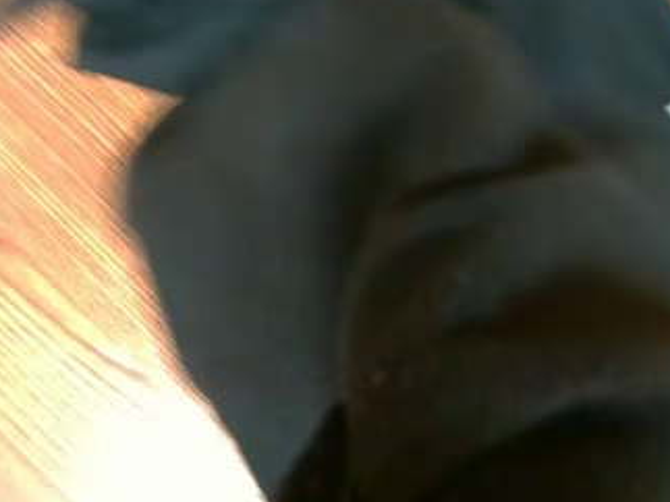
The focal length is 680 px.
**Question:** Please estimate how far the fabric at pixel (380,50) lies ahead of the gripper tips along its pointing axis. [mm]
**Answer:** Roughly 234mm.

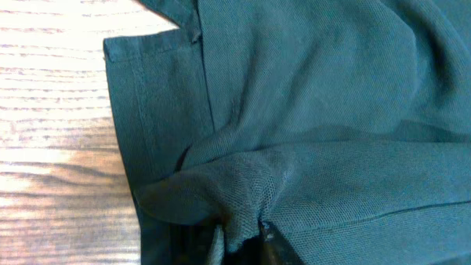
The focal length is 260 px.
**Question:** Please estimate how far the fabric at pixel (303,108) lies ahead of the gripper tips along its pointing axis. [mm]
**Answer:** Roughly 65mm.

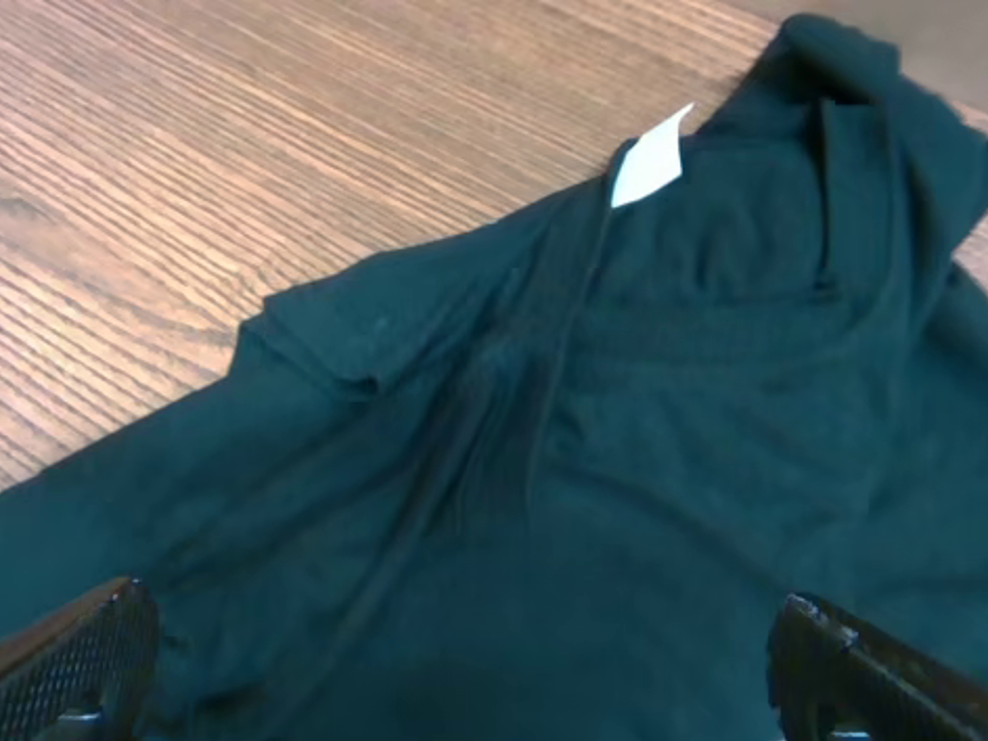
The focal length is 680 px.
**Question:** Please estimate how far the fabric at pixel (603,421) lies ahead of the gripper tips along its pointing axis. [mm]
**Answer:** Roughly 108mm.

